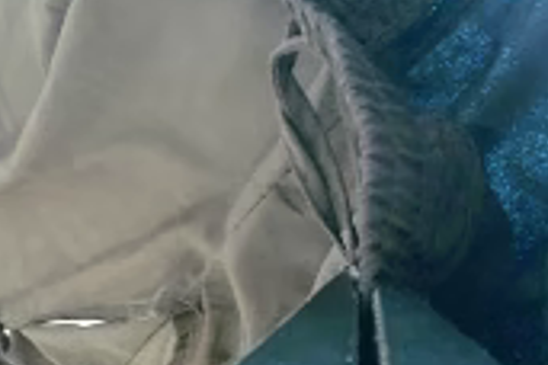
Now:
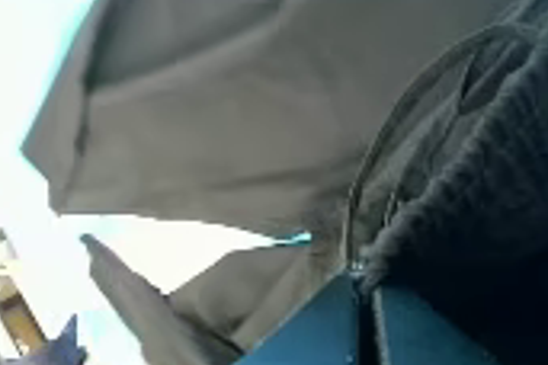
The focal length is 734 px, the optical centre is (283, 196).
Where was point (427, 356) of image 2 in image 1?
on the gripper
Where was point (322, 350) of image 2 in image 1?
on the gripper
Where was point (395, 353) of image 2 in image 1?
on the gripper
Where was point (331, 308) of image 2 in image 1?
on the gripper
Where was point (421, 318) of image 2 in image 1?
on the gripper
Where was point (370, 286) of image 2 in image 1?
on the gripper
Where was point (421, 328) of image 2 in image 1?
on the gripper
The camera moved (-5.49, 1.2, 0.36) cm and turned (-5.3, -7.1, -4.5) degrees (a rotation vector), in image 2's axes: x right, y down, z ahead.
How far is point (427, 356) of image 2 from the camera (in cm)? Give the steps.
Same point in image 1: it moves with the camera, so can't triangulate
Depth ≈ 11.7 cm
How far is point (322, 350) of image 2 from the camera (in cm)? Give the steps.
Same point in image 1: it moves with the camera, so can't triangulate
Depth ≈ 12.0 cm
